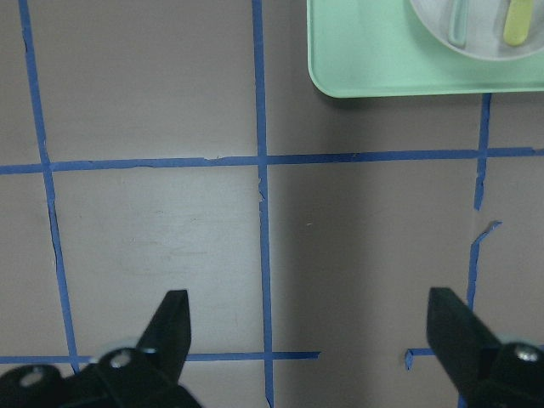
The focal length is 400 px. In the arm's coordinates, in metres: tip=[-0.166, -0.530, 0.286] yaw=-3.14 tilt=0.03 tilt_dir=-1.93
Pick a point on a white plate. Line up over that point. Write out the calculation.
White plate: pixel (486, 44)
Going straight down, the gripper lands at: (292, 191)
Offset right in the picture: about 0.203 m
Offset up in the picture: about 0.152 m
Picture right, in the arm's axes = (cos(yaw), sin(yaw)) = (cos(-3.14), sin(-3.14)) = (-1.000, -0.002)
Picture up, in the arm's axes = (-sin(yaw), cos(yaw)) = (0.002, -1.000)
Move = offset right * picture right + offset up * picture up = 0.203 * (-1.000, -0.002) + 0.152 * (0.002, -1.000) = (-0.203, -0.152) m
Target = tip + move = (-0.166, -0.530) + (-0.203, -0.152) = (-0.369, -0.682) m
Length of the move = sqrt((-0.203)^2 + (-0.152)^2) = 0.254 m
Already lined up (within 0.02 m)? 0.254 >= 0.02, so no
